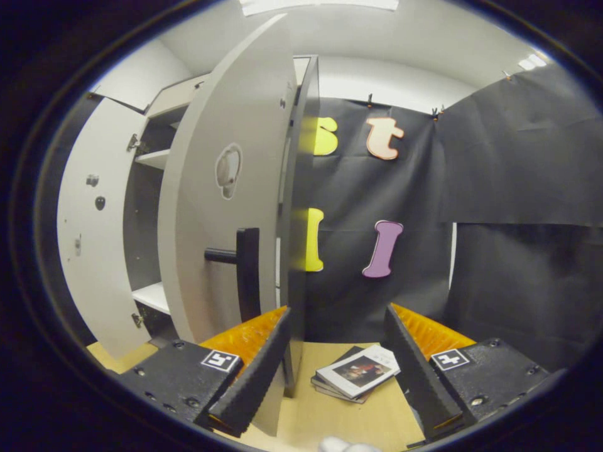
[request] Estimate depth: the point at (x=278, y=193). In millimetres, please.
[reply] 338 millimetres
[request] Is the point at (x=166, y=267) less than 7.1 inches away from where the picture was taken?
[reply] yes
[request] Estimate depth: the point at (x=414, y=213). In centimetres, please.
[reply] 80.4 centimetres
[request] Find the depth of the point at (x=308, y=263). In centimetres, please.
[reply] 86.6 centimetres
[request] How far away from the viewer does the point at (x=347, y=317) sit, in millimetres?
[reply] 863 millimetres
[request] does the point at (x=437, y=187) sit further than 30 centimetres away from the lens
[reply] yes
